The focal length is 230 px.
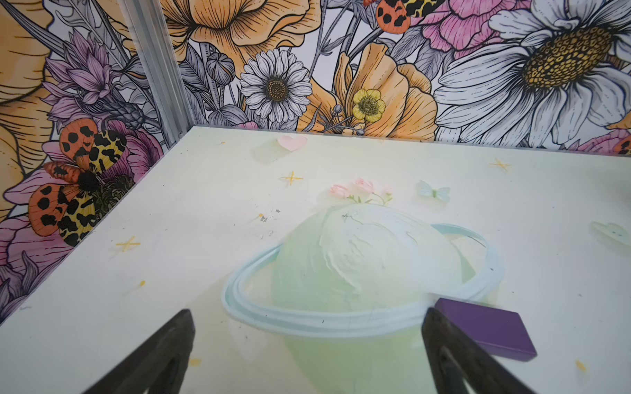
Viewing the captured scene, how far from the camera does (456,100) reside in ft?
1.295

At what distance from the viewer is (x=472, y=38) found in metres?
0.342

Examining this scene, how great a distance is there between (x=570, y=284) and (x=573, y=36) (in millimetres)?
329

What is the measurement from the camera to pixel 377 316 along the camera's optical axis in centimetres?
19.8

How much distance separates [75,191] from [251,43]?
0.302 m

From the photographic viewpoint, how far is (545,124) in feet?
1.337

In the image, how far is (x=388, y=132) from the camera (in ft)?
1.431

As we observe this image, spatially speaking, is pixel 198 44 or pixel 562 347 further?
pixel 198 44

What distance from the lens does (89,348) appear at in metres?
0.171

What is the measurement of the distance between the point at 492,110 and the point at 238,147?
1.422 feet

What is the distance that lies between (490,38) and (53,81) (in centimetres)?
55.3

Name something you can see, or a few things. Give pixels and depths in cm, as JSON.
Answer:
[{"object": "purple block", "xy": [490, 332], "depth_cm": 18.2}]

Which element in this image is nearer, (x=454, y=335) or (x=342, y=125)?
(x=454, y=335)

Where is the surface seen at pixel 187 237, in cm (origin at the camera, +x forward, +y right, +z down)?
(24.7, -13.7, 4.0)

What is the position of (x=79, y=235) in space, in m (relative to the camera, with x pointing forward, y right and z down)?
(0.268, -0.277, 0.042)

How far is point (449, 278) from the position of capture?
227 mm

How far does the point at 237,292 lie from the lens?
0.678 ft

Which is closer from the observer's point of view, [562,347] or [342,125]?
[562,347]
